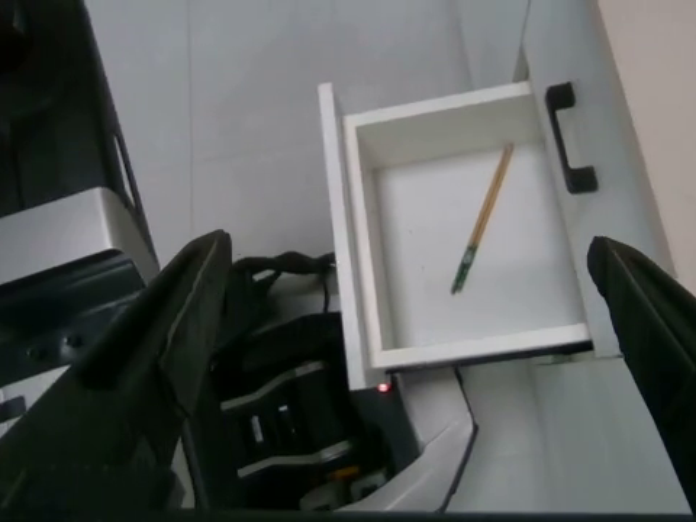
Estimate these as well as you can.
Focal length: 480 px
Input: Which of the drawer at (350, 231) and the point at (353, 453) is at the front, depth-wise?
Output: drawer at (350, 231)
Input: Is the point at (206, 87) nearer than 310 centimeters to the camera or not?
Output: Yes
Input: Depth to the point at (695, 148), please. Answer in centimetres. Roughly is fine. Number only.
Output: 22
Input: What distance is the point at (421, 276) from the camera at, in centimetres? Roughly is fine. Number only.
Output: 68
Input: How much distance lies between the point at (695, 148) and the drawer at (350, 231), point to point, in centimetres? Roughly is fine. Number only.
Output: 38
Input: Depth to the point at (664, 148), please. Answer in centimetres. Roughly is fine. Number only.
Output: 22
Input: As seen in the photo, which lies farther from the camera: the point at (137, 145) or the point at (688, 67)?
Output: point at (137, 145)
Input: how far the point at (353, 453) from the point at (688, 67)
Answer in centimetres. Roughly is fine. Number only.
Output: 83
